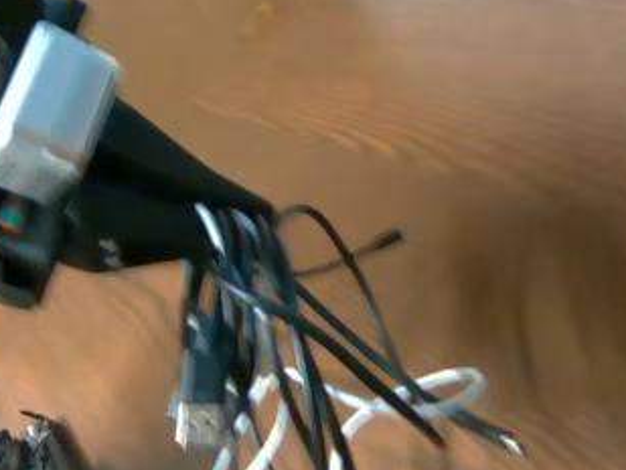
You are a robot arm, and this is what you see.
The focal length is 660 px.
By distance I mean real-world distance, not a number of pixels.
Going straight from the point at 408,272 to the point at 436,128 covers 161 mm.
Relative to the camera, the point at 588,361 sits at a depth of 370 mm.
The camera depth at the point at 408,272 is 503 mm.
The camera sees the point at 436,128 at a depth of 596 mm.
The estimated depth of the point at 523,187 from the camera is 486 mm.
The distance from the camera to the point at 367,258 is 540 mm.
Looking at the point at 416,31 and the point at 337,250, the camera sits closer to the point at 337,250.
